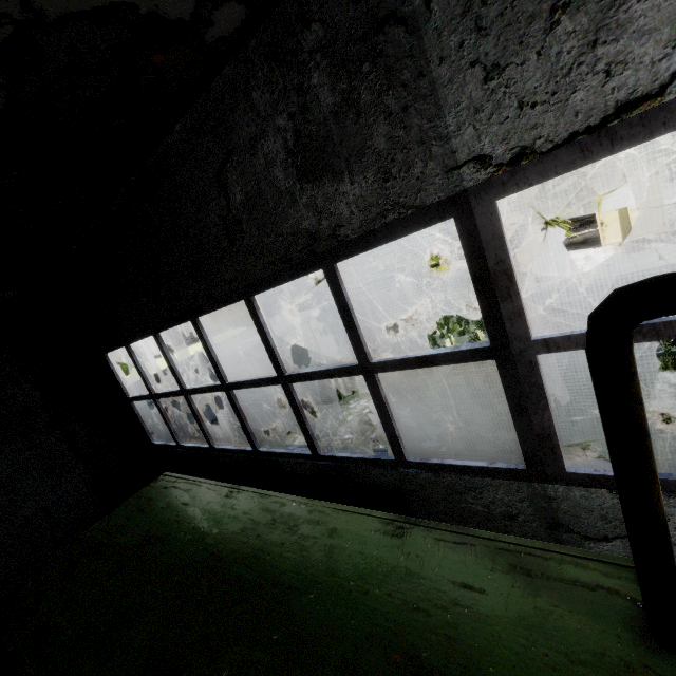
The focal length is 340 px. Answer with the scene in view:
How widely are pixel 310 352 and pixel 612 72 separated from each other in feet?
41.1

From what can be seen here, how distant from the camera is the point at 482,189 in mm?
2350

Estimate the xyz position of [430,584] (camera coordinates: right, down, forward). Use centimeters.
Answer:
(55, 147, 202)

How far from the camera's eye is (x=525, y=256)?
20953 mm

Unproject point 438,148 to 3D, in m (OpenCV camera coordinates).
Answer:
(0.70, -1.32, 2.36)

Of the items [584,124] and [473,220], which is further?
[473,220]

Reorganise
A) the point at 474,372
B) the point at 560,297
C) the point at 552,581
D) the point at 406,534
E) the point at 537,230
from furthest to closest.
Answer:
1. the point at 537,230
2. the point at 560,297
3. the point at 474,372
4. the point at 406,534
5. the point at 552,581

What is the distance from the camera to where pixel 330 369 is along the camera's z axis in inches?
150

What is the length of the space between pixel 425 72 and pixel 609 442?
2397mm

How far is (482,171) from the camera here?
2275 millimetres

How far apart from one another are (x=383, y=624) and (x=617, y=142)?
302 cm

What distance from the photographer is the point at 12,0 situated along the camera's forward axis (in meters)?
1.86

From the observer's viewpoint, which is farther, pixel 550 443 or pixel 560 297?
pixel 560 297

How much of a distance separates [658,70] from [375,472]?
154 inches

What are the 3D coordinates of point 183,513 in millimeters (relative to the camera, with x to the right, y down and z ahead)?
(-1738, 1976, 3797)

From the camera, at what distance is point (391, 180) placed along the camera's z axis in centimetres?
262

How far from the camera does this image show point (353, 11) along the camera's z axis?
233cm

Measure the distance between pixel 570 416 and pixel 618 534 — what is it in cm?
581

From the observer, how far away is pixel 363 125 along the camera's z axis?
8.44ft

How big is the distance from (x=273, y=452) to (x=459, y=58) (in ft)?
16.1

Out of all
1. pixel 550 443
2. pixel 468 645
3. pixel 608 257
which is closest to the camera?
pixel 468 645

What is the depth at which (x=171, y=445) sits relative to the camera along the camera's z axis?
7176mm

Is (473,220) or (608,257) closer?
(473,220)
